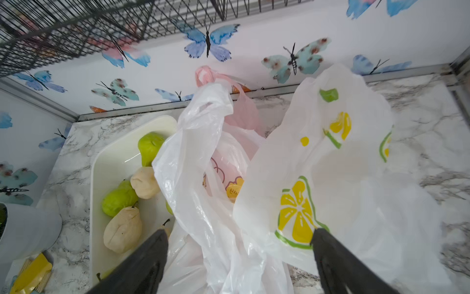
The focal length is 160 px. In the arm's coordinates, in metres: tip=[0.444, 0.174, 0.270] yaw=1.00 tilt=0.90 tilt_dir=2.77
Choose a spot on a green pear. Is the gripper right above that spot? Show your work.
Green pear: pixel (150, 142)
Going straight down, the gripper lands at: (267, 228)
Offset right in the picture ≈ -0.266 m
Offset up in the picture ≈ 0.173 m
Picture right, in the arm's axes = (cos(yaw), sin(yaw)) = (cos(1.00), sin(1.00)) = (0.540, 0.841)
Picture up, in the arm's axes = (-sin(yaw), cos(yaw)) = (-0.841, 0.540)
Move = offset right × picture right + offset up × picture up = -0.266 × (0.540, 0.841) + 0.173 × (-0.841, 0.540) = (-0.289, -0.130) m
Goal = tip + move = (0.444, 0.174) + (-0.289, -0.130) = (0.155, 0.044) m
Distance to move = √((-0.289)² + (-0.130)²) = 0.317 m
Lined up (within 0.02 m)? 0.317 ≥ 0.02, so no
